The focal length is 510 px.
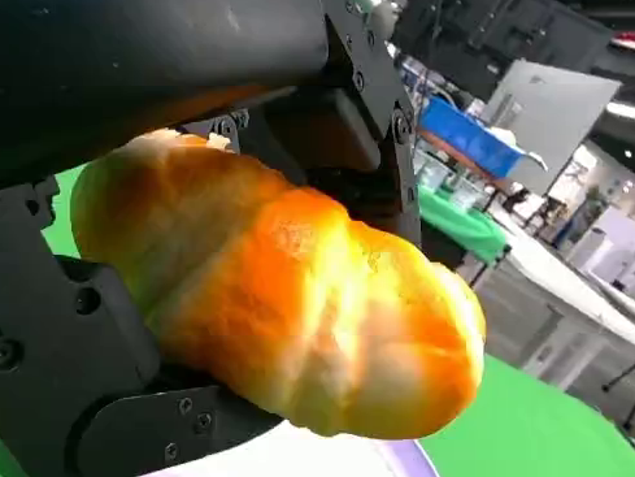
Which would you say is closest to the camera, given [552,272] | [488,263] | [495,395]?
[495,395]

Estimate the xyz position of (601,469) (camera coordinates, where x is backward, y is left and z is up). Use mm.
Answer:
(-525, -294, -240)

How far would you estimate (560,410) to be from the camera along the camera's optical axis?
61.3cm

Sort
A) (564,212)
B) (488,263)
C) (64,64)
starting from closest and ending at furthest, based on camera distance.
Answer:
(64,64) → (488,263) → (564,212)

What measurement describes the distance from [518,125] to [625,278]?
488.1 cm

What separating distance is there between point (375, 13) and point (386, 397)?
5.213 ft

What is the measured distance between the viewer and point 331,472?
0.301 metres

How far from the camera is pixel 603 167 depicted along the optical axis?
5.232 m

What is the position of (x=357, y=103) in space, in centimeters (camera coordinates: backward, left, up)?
(-11.8, -0.9, 3.2)

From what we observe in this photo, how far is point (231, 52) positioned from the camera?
0.241 feet

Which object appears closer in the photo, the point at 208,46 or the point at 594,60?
the point at 208,46

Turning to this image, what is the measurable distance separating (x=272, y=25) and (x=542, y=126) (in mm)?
1523

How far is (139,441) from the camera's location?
86 mm

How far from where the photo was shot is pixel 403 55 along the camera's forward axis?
2455 mm

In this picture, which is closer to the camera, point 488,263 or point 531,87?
point 488,263

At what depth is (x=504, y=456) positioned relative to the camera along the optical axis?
43.5 cm

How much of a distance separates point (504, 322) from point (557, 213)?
7.591ft

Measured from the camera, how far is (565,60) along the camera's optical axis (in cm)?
211.3

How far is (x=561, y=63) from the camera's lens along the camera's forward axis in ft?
6.955

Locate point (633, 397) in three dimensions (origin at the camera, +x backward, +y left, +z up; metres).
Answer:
(-3.501, -2.196, -1.109)

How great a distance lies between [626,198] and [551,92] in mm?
4716

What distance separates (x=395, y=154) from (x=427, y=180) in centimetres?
94.9

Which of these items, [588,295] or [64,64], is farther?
[588,295]
